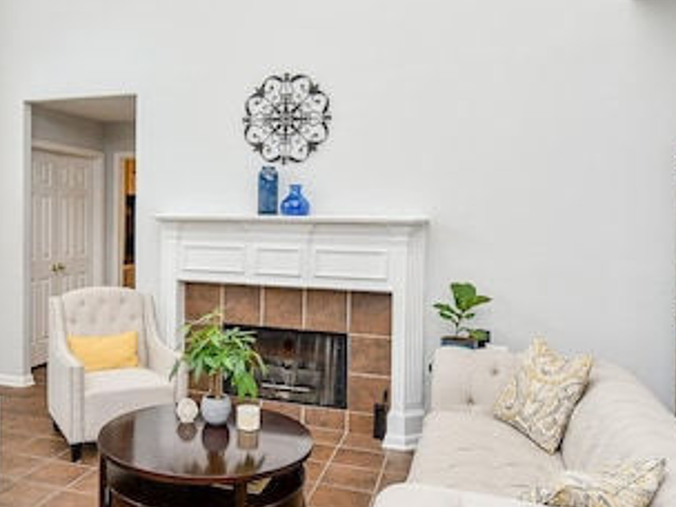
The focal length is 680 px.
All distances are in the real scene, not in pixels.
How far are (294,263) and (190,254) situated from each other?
0.76 m

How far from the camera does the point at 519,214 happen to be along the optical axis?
4.35m

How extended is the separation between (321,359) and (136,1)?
9.49ft

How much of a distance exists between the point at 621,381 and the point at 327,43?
261 cm

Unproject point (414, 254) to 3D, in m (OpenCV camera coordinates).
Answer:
(0.44, 0.00, 4.35)

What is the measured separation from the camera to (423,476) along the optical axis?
2659mm

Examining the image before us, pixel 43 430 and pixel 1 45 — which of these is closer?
pixel 43 430

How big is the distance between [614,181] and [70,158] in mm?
4403

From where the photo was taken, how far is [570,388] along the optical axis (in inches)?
129

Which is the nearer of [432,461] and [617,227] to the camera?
[432,461]

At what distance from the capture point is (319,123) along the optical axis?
4515 mm

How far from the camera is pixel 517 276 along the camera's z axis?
4368 mm

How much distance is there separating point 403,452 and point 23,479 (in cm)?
216

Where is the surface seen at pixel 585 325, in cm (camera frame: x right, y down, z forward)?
(139, 41, 432)

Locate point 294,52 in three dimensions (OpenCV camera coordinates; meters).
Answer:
(-0.31, -1.36, 4.54)

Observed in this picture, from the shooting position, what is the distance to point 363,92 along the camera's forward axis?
4.46 metres

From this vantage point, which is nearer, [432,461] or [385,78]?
[432,461]

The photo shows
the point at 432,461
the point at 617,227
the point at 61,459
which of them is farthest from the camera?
the point at 617,227

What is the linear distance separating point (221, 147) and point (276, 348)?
1440mm

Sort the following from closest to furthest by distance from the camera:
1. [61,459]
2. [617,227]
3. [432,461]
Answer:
[432,461], [61,459], [617,227]

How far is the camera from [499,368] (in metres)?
3.65

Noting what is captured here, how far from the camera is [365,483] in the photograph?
12.0ft

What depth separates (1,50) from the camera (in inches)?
197
